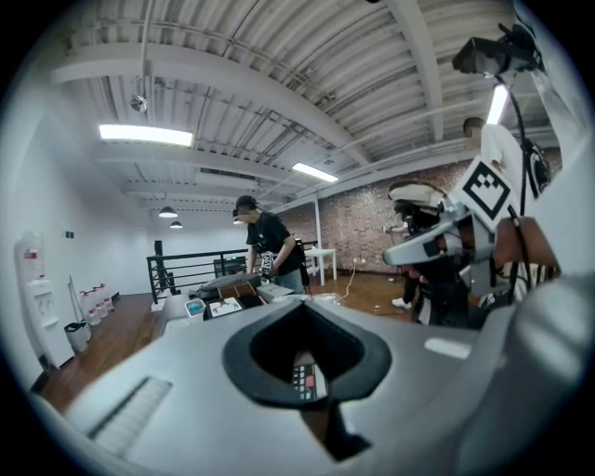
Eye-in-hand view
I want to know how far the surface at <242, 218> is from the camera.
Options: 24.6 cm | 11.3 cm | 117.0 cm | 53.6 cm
117.0 cm
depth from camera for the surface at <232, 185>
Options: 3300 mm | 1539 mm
3300 mm
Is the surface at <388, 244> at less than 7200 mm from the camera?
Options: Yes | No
Yes
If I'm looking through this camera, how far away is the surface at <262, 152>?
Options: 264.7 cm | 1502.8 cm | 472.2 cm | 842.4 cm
264.7 cm
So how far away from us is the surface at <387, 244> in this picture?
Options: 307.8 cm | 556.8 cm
307.8 cm
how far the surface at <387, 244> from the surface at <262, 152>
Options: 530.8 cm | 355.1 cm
355.1 cm
